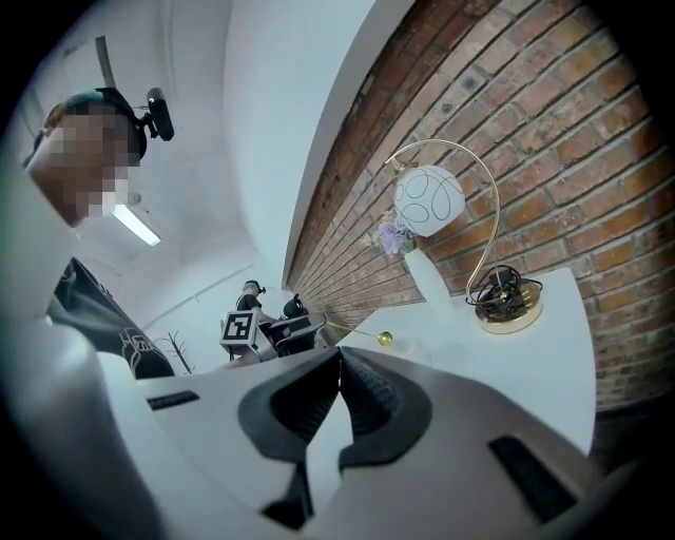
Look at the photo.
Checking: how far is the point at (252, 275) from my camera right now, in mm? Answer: It's roughly 2880 millimetres from the lens.
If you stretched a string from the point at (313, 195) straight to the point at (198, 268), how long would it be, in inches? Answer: It's about 118.4 inches.
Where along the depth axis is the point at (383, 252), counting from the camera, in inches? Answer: About 25.4 inches from the camera.
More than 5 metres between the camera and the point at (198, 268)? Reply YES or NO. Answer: NO.
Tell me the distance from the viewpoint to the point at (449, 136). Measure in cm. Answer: The camera is 27.1 centimetres from the point at (449, 136).
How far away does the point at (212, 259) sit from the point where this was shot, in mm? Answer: I'd say 2590 millimetres.
